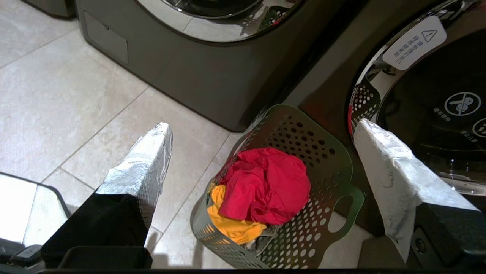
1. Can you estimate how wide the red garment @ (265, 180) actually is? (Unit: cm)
25.4cm
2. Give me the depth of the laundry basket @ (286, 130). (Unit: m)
0.719m
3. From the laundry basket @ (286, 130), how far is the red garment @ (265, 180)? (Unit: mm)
153mm
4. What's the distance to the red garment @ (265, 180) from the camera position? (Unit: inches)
27.6in
